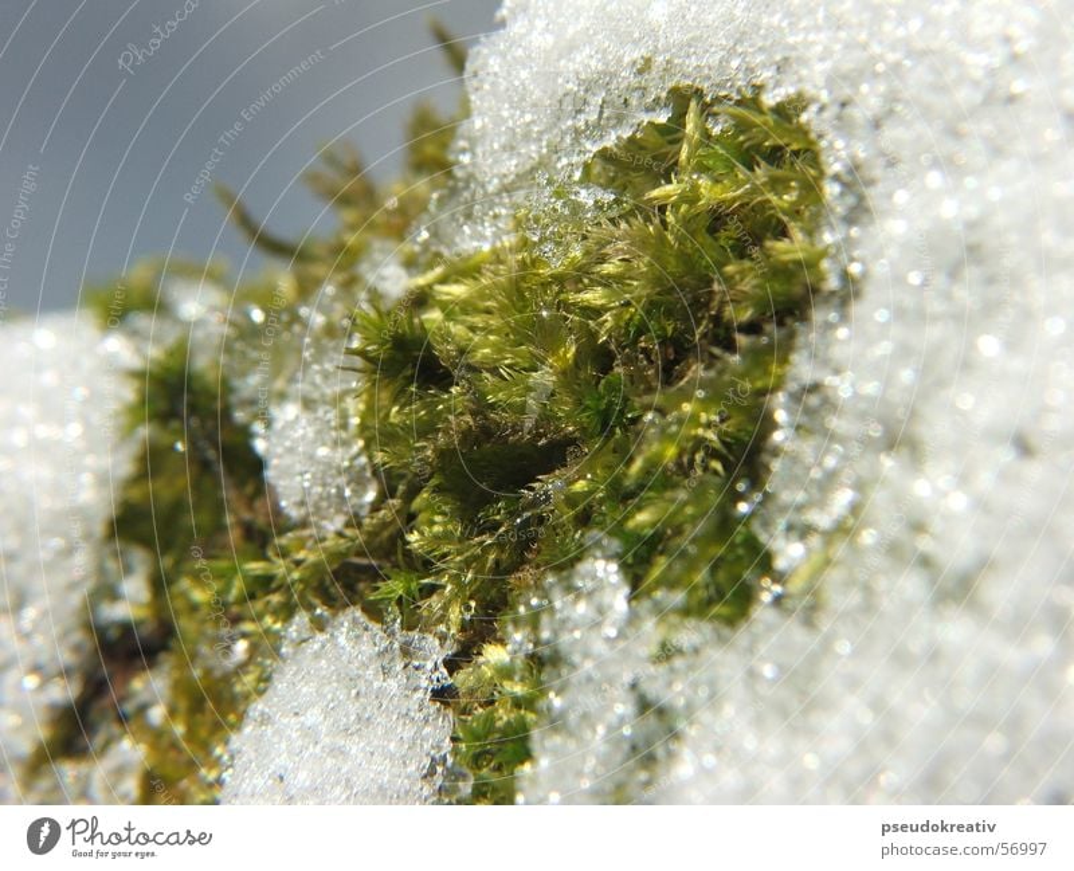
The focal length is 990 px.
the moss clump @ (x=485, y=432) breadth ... 4.3cm
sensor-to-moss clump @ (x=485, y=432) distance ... 7.3cm
